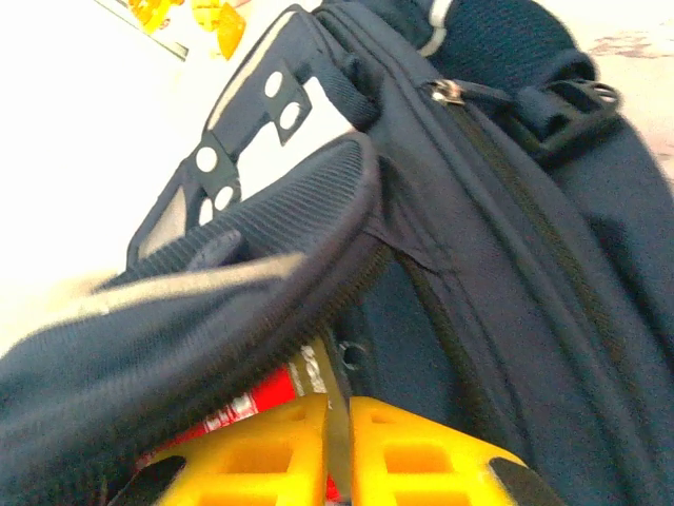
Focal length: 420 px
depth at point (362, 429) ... 73 millimetres.
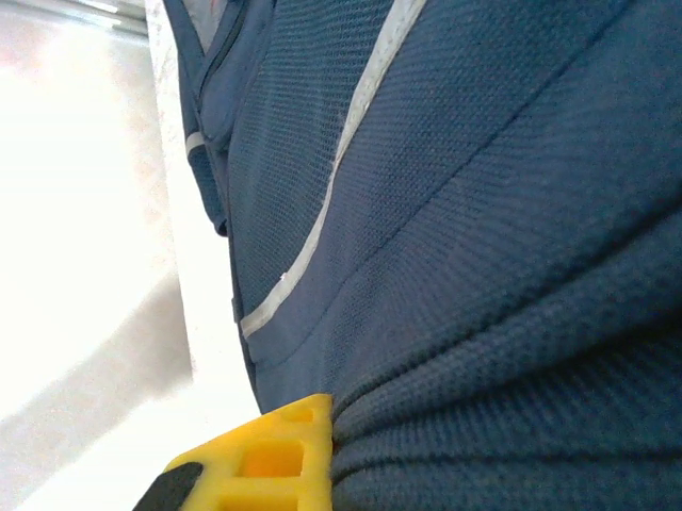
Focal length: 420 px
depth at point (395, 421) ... 69 millimetres.
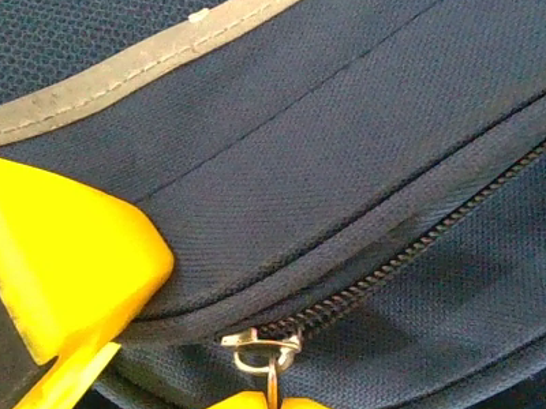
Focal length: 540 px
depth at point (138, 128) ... 109 millimetres.
